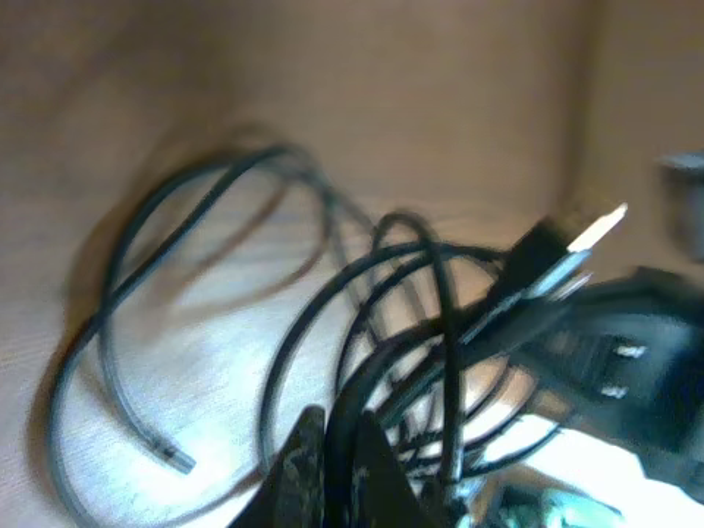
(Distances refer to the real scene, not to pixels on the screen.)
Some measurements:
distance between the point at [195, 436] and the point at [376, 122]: 234 millimeters
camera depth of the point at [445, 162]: 439 millimeters
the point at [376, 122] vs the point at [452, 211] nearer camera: the point at [376, 122]
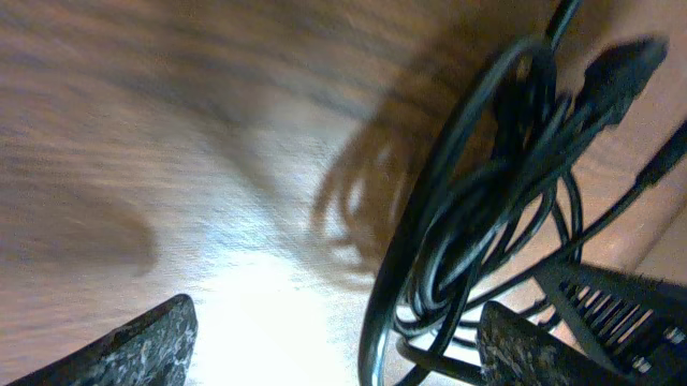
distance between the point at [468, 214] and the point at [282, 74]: 83 millimeters
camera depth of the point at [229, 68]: 85 millimeters
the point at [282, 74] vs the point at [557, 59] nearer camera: the point at [282, 74]
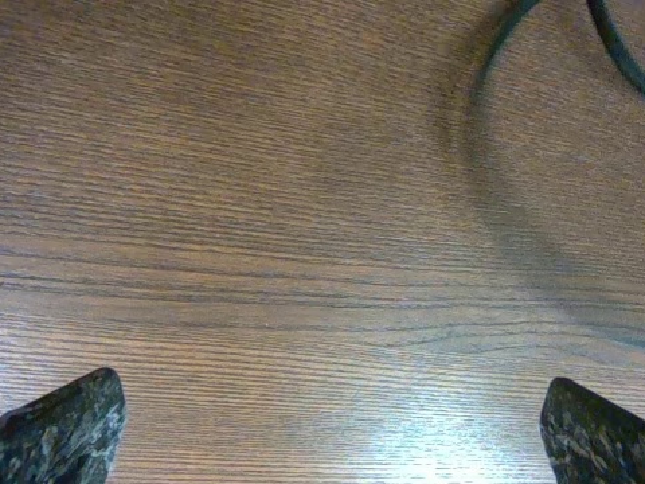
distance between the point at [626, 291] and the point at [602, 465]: 159 millimeters
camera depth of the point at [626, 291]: 200 millimeters
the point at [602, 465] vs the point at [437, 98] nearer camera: the point at [602, 465]
